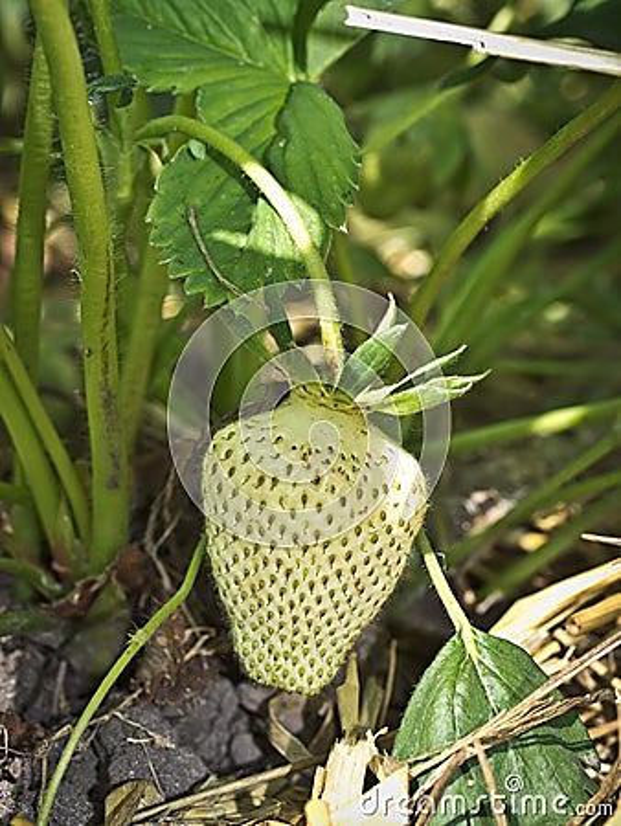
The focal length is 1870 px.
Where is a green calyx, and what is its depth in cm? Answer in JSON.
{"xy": [395, 393], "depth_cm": 21.8}
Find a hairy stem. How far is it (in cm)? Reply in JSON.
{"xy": [32, 213], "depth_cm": 24.3}
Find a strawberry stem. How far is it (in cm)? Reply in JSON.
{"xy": [282, 210], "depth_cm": 21.5}
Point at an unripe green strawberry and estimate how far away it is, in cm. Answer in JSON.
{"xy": [305, 531], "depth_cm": 21.4}
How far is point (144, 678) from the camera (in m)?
0.24
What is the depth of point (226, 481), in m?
0.22
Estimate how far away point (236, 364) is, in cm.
25.1
